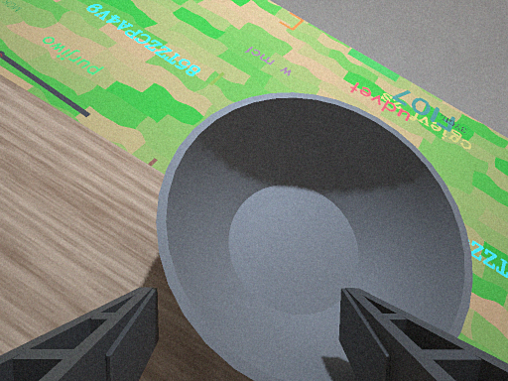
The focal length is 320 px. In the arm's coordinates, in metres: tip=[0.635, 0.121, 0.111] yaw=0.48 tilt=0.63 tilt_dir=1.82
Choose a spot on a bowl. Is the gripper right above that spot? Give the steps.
Bowl: at (305, 232)
Spot straight below the gripper: (242, 319)
Error right in the image ≈ 0.029 m
Error up in the image ≈ 0.038 m
Image right, in the arm's axes = (cos(yaw), sin(yaw)) = (cos(0.48), sin(0.48)) = (0.887, 0.462)
Image up, in the arm's axes = (-sin(yaw), cos(yaw)) = (-0.462, 0.887)
Move = error right * image right + error up * image up = 0.029 * (0.887, 0.462) + 0.038 * (-0.462, 0.887) = (0.008, 0.047) m
New position = tip + move = (0.635, 0.121) + (0.008, 0.047) = (0.643, 0.168) m
Length of the move = sqrt(0.008^2 + 0.047^2) = 0.048 m
Lined up (within 0.02 m)? 0.048 >= 0.02, so no
